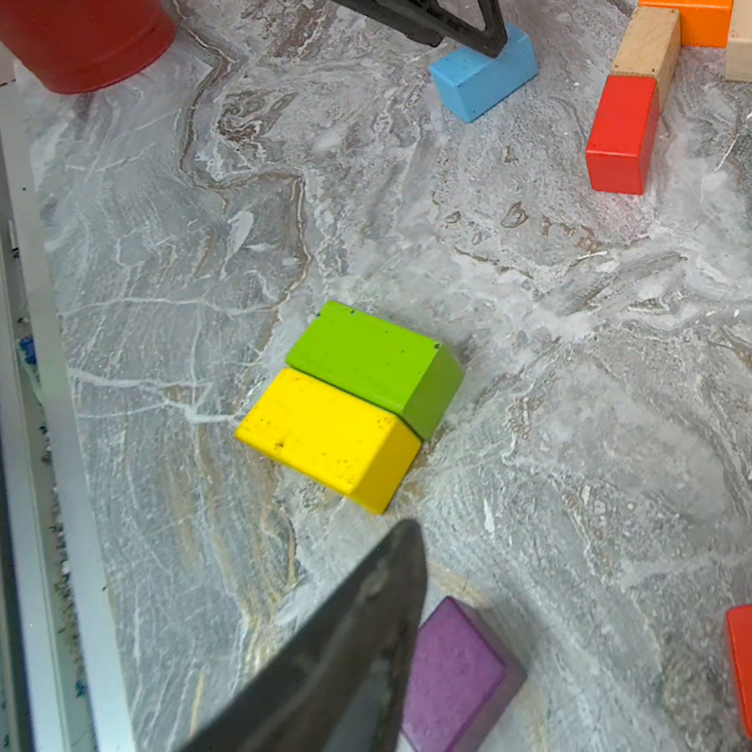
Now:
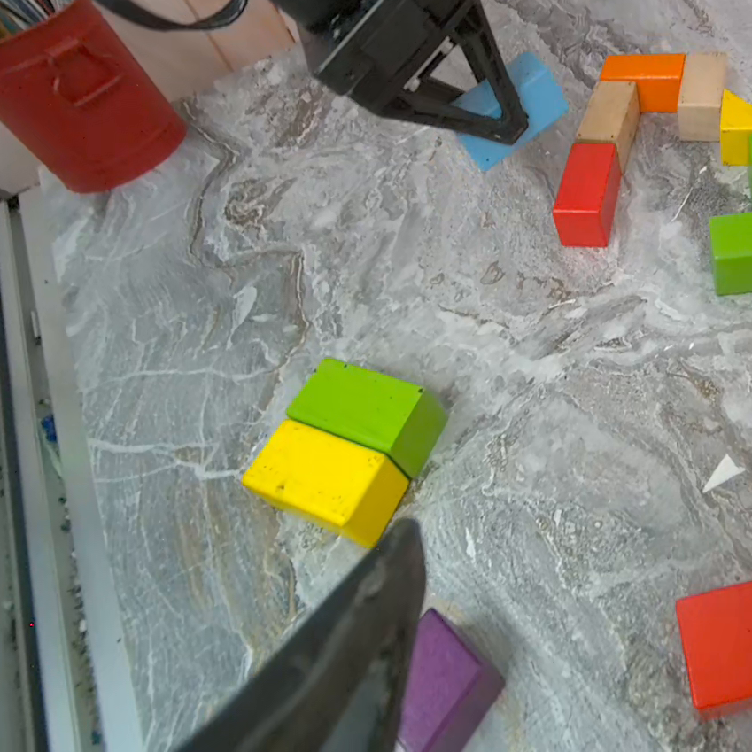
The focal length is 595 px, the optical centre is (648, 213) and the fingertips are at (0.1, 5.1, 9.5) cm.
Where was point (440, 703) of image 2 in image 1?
[458, 707]
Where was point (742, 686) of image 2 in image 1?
out of view
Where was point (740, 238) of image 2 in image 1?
out of view
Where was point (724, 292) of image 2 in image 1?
out of view
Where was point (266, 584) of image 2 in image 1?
[263, 544]
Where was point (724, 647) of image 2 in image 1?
out of view
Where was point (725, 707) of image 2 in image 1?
out of view
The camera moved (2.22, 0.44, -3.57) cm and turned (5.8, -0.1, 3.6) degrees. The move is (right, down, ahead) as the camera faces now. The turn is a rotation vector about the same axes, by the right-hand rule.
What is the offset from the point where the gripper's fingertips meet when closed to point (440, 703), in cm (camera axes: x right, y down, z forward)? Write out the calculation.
In image 1: (458, 707)
Lens distortion: small
With the camera's turn undone = (458, 707) rotated by (-5.8, 0.1, -3.6) degrees = (477, 831)
Disparity in y = 831 - 703 = 128 px
Pixels from centre = 831 - 213 = 618 px
Depth = (focal length · move down - pixels from centre · move ahead) / disparity = (595 · 0.44 - 618 · (-3.57)) / 128 = (261.8 - (-2206.26)) / 128 = 2468.06 / 128 = 19.3 cm
Right of the camera ≈ -6.7 cm
Down from the camera ≈ 14.9 cm
Offset = (right, down, depth) - fingertips = (-6.7, 14.9, 19.3) - (0.1, 5.1, 9.5) = (-6.8, 9.8, 9.8) cm
If I closed now, would that point be between the fingertips? no
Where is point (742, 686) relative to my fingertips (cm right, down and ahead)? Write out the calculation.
In image 1: out of view, so can't triangulate
Depth ≈ 18.7 cm
Right of the camera ≈ 3.0 cm
Down from the camera ≈ 13.9 cm
Offset = (right, down, depth) - fingertips = (3.0, 13.9, 18.7) - (0.1, 5.1, 9.5) = (2.9, 8.8, 9.2) cm
If I closed now, would that point be between the fingertips? no
